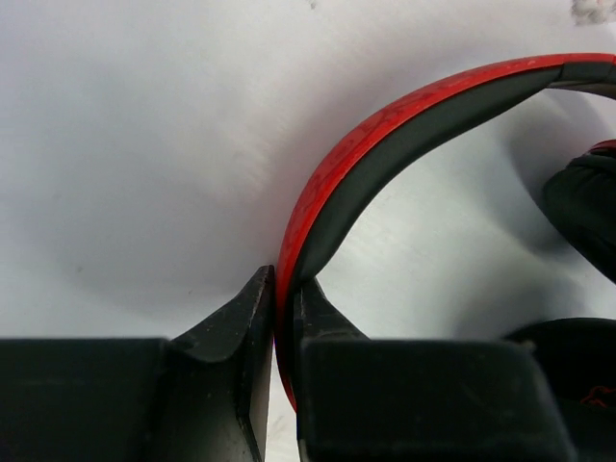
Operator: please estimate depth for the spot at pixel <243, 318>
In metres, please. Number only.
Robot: 0.091
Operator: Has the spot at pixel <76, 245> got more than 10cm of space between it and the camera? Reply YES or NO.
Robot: YES.
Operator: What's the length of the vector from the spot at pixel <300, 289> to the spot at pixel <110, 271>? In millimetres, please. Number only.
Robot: 71
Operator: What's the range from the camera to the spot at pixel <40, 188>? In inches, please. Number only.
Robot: 4.8
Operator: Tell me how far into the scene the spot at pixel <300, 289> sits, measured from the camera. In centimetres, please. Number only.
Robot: 11.5
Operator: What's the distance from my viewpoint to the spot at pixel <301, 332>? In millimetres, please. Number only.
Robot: 82
